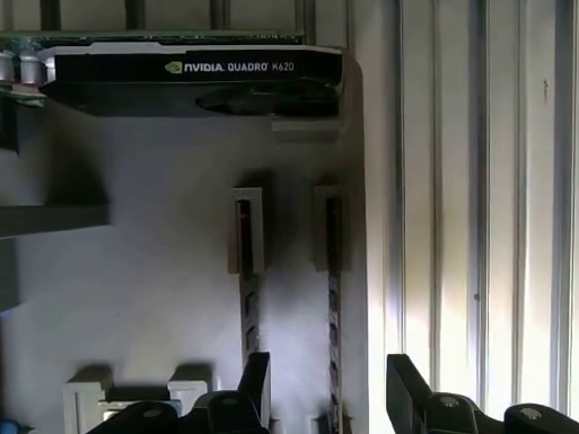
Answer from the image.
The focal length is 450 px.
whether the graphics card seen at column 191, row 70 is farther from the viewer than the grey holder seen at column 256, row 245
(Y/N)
N
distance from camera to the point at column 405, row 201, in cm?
20.5 cm
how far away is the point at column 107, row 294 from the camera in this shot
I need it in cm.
20.5 cm
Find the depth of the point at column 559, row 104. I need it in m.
0.202 m
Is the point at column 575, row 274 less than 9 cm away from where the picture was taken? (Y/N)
N
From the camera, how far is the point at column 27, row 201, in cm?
20.4 cm
